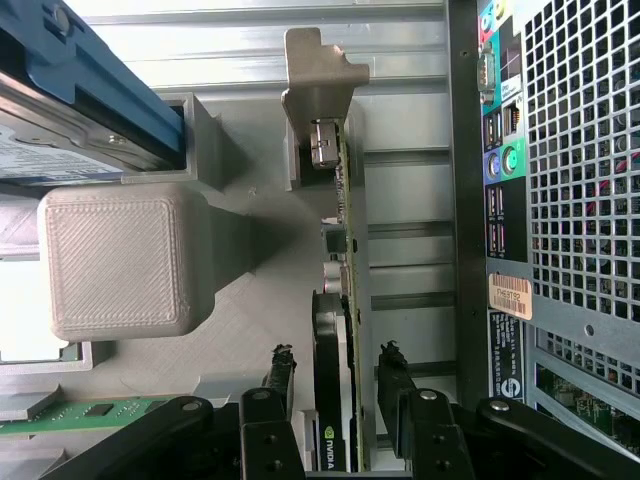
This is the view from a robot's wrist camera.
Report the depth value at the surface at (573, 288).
about 13.8 cm
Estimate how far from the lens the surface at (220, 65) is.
about 21.3 cm
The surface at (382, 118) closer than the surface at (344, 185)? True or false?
false
